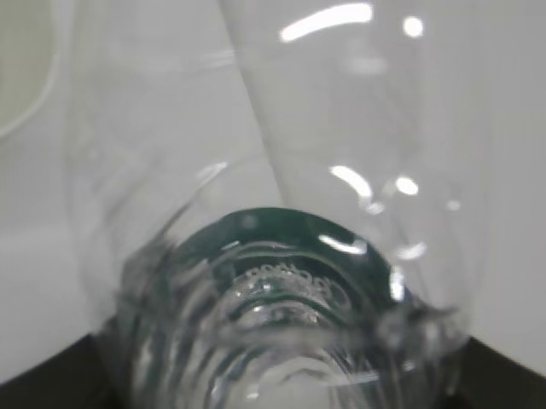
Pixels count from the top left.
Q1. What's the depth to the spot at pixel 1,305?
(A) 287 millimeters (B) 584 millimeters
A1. A

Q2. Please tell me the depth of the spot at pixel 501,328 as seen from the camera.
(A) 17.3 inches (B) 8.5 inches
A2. A

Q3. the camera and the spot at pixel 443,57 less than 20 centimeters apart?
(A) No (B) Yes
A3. A

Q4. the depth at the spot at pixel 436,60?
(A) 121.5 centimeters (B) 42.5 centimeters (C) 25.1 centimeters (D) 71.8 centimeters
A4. B

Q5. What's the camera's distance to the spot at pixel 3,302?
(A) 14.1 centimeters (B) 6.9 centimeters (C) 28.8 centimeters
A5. C

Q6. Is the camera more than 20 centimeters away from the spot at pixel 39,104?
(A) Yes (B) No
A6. A

